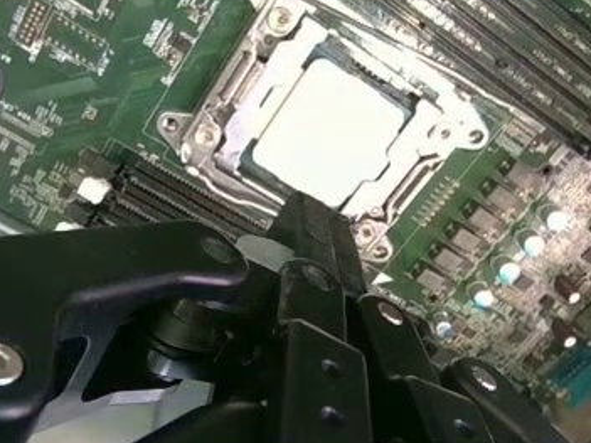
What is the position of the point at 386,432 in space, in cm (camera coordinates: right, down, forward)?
(1.4, 3.2, 9.9)

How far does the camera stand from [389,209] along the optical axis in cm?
25.3

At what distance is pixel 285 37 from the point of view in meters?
0.225

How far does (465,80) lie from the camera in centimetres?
23.9

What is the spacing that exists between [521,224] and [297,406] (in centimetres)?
20.6

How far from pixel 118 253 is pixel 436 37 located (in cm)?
16.7

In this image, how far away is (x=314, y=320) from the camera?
107 millimetres

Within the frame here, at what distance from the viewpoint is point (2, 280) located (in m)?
0.080

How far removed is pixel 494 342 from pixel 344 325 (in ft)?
0.647

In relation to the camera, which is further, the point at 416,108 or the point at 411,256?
the point at 411,256

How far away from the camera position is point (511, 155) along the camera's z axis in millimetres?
253

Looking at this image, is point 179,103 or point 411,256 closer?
point 179,103

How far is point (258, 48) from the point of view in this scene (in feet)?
0.744

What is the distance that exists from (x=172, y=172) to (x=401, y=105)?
3.38 inches

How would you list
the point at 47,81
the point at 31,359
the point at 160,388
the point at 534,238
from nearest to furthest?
the point at 31,359, the point at 160,388, the point at 47,81, the point at 534,238

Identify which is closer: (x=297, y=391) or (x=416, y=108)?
(x=297, y=391)

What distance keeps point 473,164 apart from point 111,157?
0.132 meters

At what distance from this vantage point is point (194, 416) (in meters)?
0.082

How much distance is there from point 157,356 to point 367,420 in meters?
0.038

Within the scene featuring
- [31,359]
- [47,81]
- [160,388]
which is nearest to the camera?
[31,359]

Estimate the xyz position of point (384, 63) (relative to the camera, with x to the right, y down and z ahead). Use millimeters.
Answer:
(30, -54, 232)

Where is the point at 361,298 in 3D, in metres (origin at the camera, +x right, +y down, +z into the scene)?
(0.012, 0.015, 0.126)

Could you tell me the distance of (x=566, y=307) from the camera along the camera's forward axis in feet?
0.933
